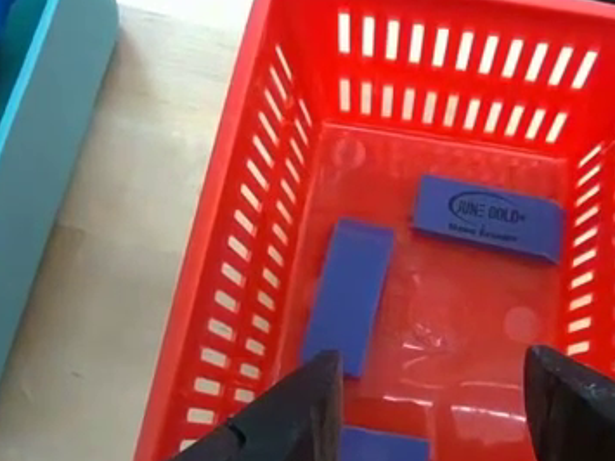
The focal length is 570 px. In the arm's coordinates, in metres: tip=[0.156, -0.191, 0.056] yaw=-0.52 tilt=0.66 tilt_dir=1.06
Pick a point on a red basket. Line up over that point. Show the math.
Red basket: pixel (414, 77)
Spot straight below the gripper: (426, 411)
Gap right in the picture ~ -0.003 m
Gap up in the picture ~ 0.101 m
Picture right, in the arm's axes = (cos(yaw), sin(yaw)) = (cos(-0.52), sin(-0.52)) = (0.868, -0.497)
Picture up, in the arm's axes = (-sin(yaw), cos(yaw)) = (0.497, 0.868)
Move = gap right * picture right + gap up * picture up = -0.003 * (0.868, -0.497) + 0.101 * (0.497, 0.868) = (0.048, 0.089) m
Target = tip + move = (0.156, -0.191) + (0.048, 0.089) = (0.204, -0.102) m
Distance to move = sqrt(0.048**2 + 0.089**2) = 0.101 m
Already lined up (within 0.02 m)? 0.101 >= 0.02, so no
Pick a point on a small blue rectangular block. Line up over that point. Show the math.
Small blue rectangular block: pixel (383, 458)
Spot straight below the gripper: (426, 411)
Gap right in the picture ~ -0.013 m
Gap up in the picture ~ -0.013 m
Picture right, in the arm's axes = (cos(yaw), sin(yaw)) = (cos(-0.52), sin(-0.52)) = (0.868, -0.497)
Picture up, in the arm's axes = (-sin(yaw), cos(yaw)) = (0.497, 0.868)
Move = gap right * picture right + gap up * picture up = -0.013 * (0.868, -0.497) + (-0.013) * (0.497, 0.868) = (-0.018, -0.005) m
Target = tip + move = (0.156, -0.191) + (-0.018, -0.005) = (0.138, -0.196) m
Distance to move = sqrt((-0.018)**2 + (-0.005)**2) = 0.019 m
Already lined up (within 0.02 m)? 0.019 < 0.02, so yes
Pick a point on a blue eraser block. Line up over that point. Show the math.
Blue eraser block: pixel (510, 222)
Spot straight below the gripper: (426, 411)
Gap right in the picture ~ 0.028 m
Gap up in the picture ~ 0.061 m
Picture right, in the arm's axes = (cos(yaw), sin(yaw)) = (cos(-0.52), sin(-0.52)) = (0.868, -0.497)
Picture up, in the arm's axes = (-sin(yaw), cos(yaw)) = (0.497, 0.868)
Move = gap right * picture right + gap up * picture up = 0.028 * (0.868, -0.497) + 0.061 * (0.497, 0.868) = (0.055, 0.039) m
Target = tip + move = (0.156, -0.191) + (0.055, 0.039) = (0.211, -0.152) m
Distance to move = sqrt(0.055**2 + 0.039**2) = 0.067 m
Already lined up (within 0.02 m)? 0.067 >= 0.02, so no
